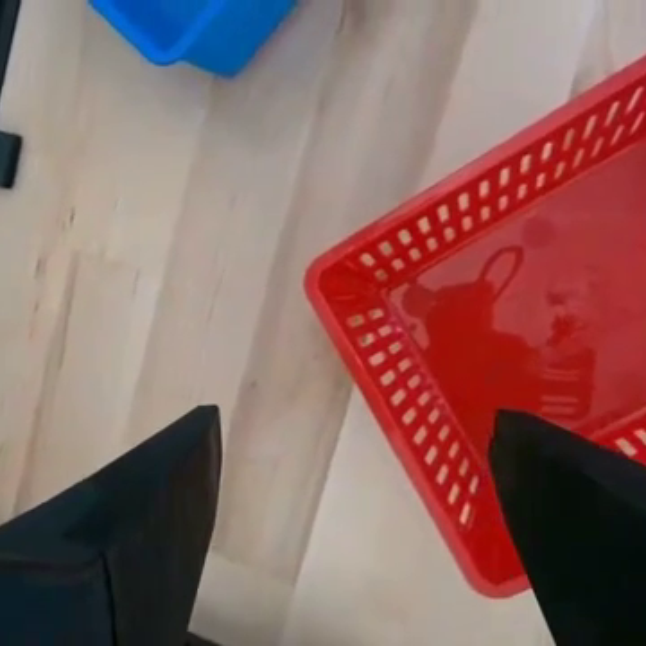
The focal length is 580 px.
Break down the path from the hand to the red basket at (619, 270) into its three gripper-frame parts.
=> 4.0 inches to the right, then 0.1 inches up, then 4.3 inches forward
